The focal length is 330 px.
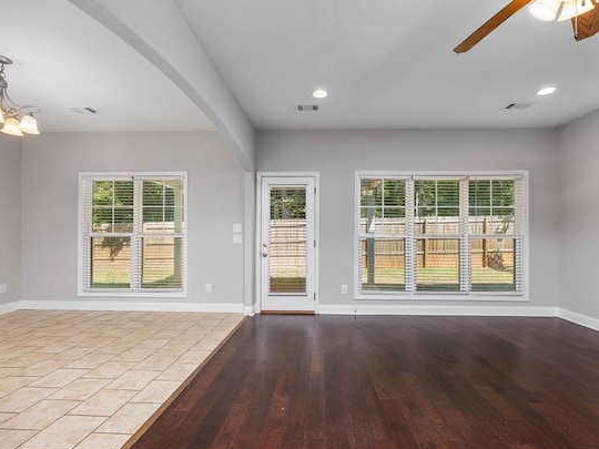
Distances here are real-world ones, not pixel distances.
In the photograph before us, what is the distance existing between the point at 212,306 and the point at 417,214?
339 centimetres

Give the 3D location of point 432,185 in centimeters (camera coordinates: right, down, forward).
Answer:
(200, -58, 482)

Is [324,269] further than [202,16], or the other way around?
[324,269]

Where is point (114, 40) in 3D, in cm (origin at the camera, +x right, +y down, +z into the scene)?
(-148, -148, 270)

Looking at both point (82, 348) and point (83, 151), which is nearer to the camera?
point (82, 348)

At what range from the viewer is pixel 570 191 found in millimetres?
4359

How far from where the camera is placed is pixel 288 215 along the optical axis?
4938 mm

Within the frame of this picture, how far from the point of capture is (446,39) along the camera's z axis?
8.51 feet

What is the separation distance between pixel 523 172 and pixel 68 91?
5931 mm

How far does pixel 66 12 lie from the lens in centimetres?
240

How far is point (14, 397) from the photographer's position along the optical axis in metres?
2.44

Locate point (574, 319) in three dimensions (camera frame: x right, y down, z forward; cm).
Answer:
(373, 130, 424)

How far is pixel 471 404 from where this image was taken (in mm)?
2231

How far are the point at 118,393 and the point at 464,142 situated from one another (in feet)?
16.7

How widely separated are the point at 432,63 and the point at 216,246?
3689 mm

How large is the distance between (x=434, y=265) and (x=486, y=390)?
2536 millimetres

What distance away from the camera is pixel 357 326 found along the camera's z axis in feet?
13.8

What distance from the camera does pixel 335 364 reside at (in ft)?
9.73

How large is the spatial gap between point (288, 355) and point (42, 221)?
4.56 m

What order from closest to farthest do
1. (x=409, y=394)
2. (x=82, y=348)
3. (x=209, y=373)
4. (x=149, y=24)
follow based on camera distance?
(x=149, y=24) < (x=409, y=394) < (x=209, y=373) < (x=82, y=348)

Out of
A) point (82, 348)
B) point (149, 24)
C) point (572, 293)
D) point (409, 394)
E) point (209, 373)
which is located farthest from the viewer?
point (572, 293)

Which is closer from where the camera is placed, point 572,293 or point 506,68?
point 506,68

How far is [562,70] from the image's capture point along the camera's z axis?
3027 mm
